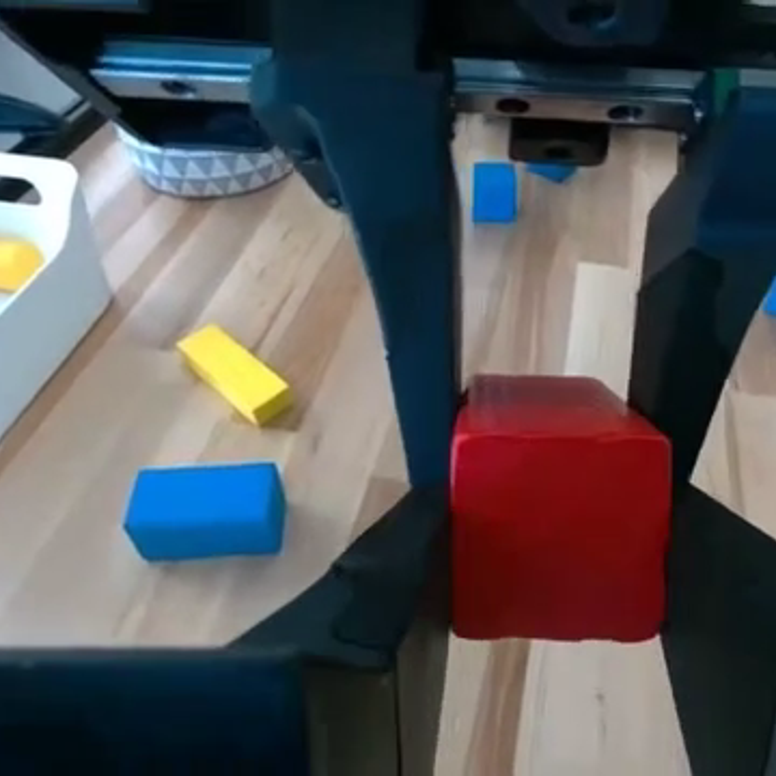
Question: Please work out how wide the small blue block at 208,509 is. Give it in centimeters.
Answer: 4.0 cm.

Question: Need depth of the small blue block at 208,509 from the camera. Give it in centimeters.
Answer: 29.7 cm.

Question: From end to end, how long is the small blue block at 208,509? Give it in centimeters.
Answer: 6.5 cm.

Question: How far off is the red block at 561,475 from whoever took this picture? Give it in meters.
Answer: 0.093 m.

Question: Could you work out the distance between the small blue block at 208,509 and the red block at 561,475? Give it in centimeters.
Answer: 24.4 cm.

